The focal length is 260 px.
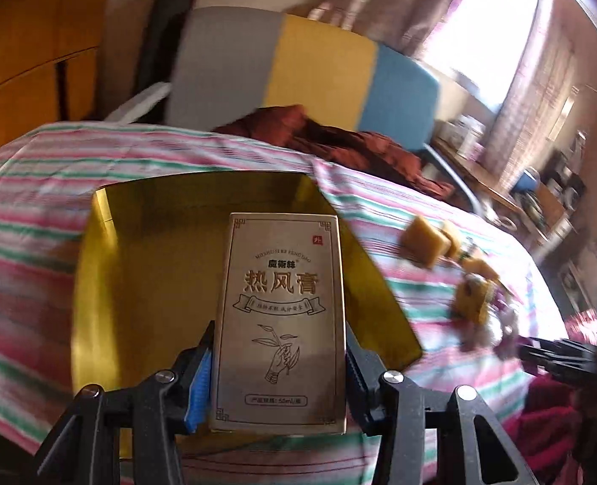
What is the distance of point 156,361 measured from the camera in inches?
7.08

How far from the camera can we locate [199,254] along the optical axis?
0.899ft

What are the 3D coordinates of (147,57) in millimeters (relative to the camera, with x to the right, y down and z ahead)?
(-589, -776, 733)

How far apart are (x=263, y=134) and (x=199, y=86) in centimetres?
50.6

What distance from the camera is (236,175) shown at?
1.031 ft

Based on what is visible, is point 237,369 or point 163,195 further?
point 163,195

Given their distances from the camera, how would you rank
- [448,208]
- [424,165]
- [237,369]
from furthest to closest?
[424,165]
[448,208]
[237,369]

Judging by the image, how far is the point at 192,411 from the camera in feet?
0.20

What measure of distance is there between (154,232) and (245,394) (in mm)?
254

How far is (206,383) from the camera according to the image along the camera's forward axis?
81 mm

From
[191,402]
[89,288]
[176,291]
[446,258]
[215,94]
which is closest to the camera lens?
[191,402]

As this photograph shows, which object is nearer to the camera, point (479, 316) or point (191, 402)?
point (191, 402)

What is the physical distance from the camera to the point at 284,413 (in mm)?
80

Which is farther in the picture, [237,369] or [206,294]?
[206,294]

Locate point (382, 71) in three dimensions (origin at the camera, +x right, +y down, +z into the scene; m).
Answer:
(0.360, -0.712, 0.874)

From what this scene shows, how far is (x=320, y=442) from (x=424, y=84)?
4.228ft

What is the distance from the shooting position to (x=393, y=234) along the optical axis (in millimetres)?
416

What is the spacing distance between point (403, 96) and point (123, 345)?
1.22 metres

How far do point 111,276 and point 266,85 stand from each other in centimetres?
90.2

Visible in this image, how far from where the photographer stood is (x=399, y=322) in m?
0.23

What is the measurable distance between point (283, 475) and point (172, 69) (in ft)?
3.80

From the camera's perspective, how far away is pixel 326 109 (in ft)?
3.08

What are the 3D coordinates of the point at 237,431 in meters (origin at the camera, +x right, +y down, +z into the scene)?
(-0.021, 0.069, 0.076)
